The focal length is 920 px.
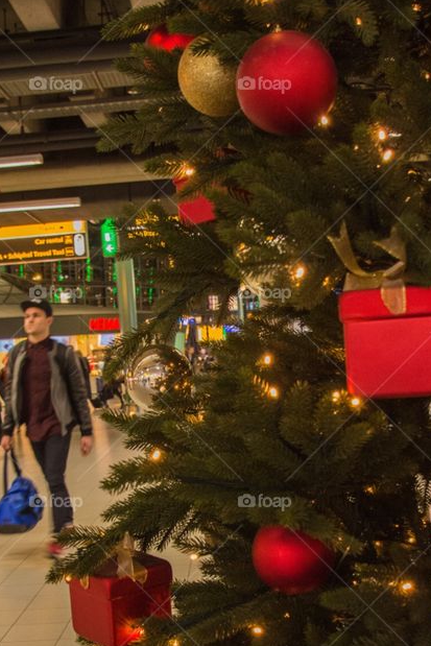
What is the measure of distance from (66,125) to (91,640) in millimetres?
12124

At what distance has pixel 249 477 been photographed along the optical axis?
1.21 m

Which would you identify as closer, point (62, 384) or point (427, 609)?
point (427, 609)

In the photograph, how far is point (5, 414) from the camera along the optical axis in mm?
6155

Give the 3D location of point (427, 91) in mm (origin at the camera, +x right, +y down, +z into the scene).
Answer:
(276, -298, 1263)

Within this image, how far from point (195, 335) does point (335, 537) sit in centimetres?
2176

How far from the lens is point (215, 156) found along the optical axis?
159 cm

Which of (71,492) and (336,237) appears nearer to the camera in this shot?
(336,237)

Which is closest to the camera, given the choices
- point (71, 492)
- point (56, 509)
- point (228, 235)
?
point (228, 235)

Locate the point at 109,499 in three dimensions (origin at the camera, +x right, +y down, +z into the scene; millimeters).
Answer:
(-1012, 1673, 8612)

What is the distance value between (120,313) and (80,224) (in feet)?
8.10

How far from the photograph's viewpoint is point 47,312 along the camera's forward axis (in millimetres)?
6078

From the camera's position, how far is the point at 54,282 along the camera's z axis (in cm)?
3639

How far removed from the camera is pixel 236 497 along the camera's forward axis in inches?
47.6

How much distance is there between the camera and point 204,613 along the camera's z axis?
1377mm

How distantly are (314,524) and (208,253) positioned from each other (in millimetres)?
598

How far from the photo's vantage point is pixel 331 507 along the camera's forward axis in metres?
1.26

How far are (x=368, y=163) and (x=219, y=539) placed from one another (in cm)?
66

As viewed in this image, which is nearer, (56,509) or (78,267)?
(56,509)

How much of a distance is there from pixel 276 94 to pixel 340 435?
0.46m

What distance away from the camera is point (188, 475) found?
4.13 ft

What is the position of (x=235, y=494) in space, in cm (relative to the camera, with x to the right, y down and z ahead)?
(3, 23, 121)

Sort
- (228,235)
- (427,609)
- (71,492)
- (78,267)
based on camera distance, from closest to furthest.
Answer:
(427,609) < (228,235) < (71,492) < (78,267)
